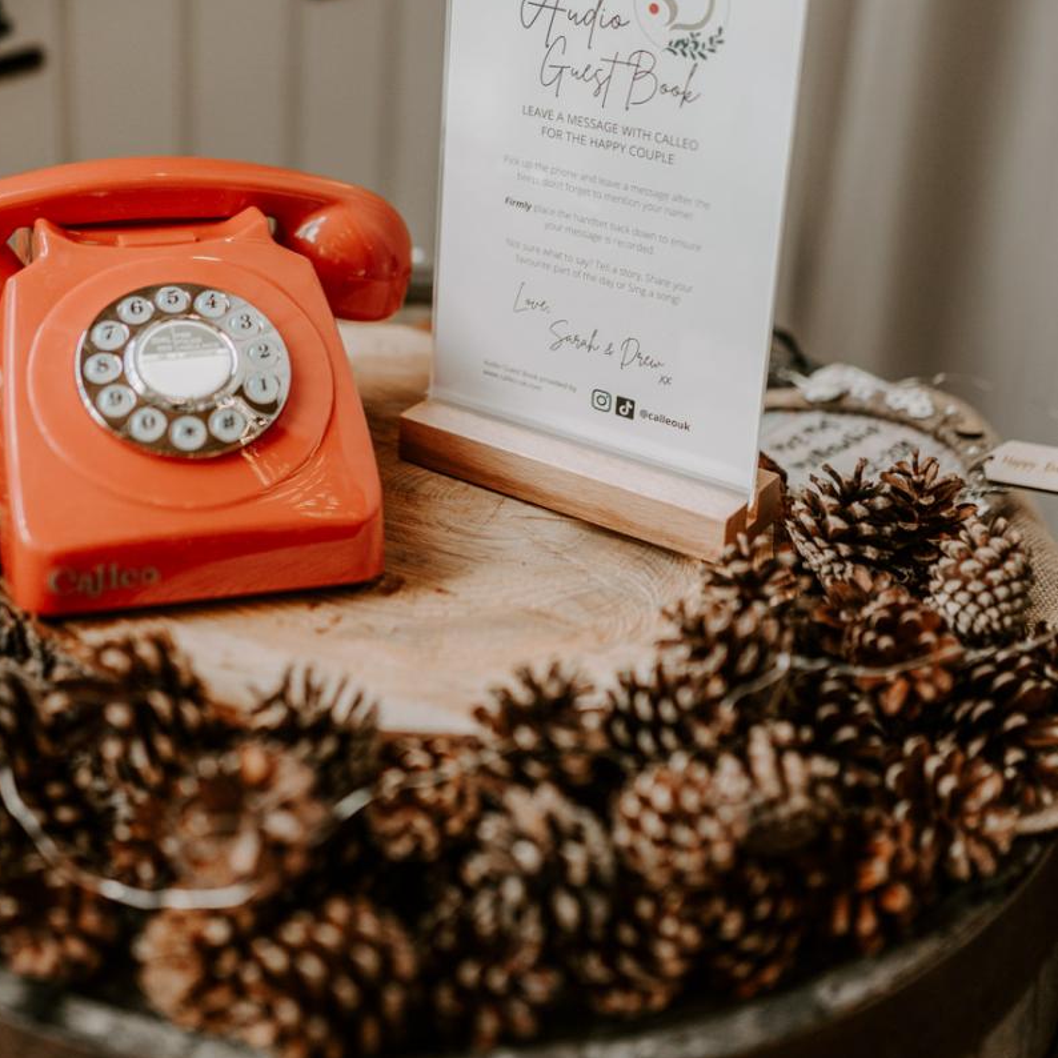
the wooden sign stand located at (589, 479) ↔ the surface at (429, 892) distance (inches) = 8.3
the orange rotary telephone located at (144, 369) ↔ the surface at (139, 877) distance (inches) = 8.2
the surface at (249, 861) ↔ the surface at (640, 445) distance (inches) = 10.4
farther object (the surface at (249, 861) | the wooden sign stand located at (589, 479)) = wooden sign stand located at (589, 479)
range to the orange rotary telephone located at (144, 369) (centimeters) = 97.8
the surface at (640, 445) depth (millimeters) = 1014
